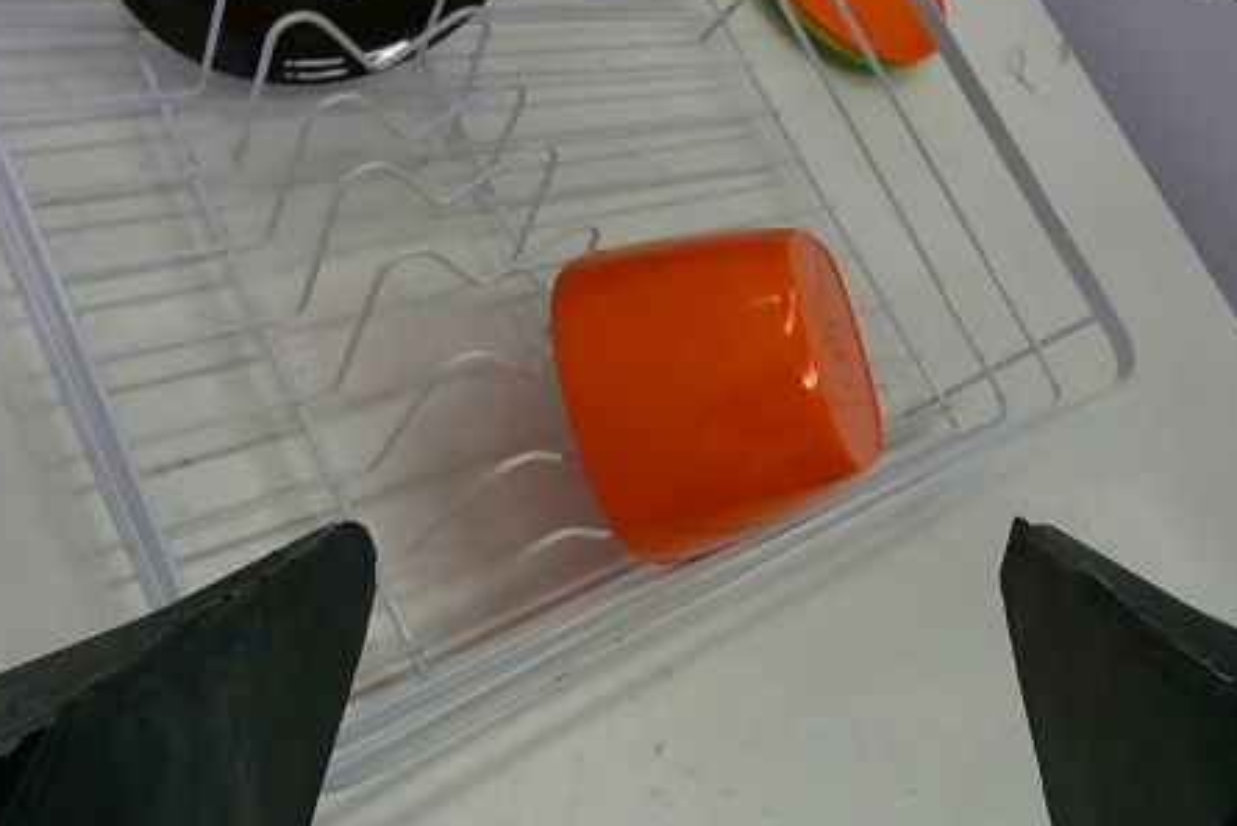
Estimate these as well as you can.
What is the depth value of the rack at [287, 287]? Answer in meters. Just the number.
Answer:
0.394
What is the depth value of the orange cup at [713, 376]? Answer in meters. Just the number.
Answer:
0.337
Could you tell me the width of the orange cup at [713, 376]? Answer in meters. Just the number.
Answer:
0.101
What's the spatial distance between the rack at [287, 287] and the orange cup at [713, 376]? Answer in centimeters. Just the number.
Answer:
17.0
